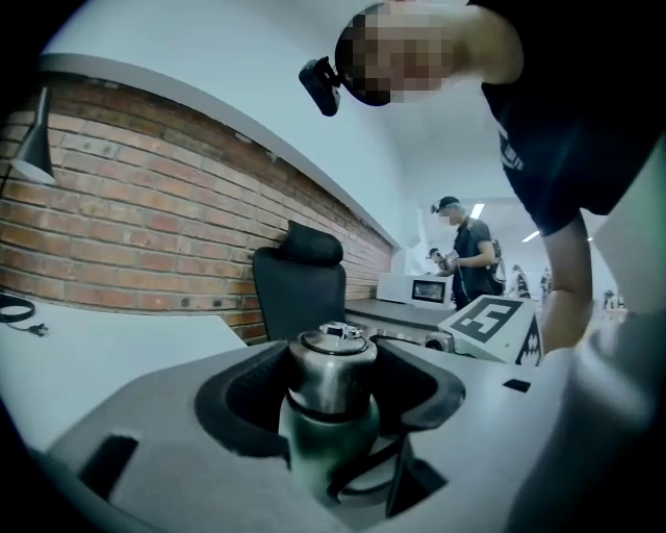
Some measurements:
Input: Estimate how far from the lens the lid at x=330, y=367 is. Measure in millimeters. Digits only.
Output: 69
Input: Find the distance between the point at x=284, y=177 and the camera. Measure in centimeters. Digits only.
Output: 69.2
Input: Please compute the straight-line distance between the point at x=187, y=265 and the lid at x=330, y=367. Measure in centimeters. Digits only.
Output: 56.3
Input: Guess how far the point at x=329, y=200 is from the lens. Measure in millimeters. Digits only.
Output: 980
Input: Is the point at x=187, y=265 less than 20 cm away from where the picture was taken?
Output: no
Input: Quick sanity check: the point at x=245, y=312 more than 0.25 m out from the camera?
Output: yes
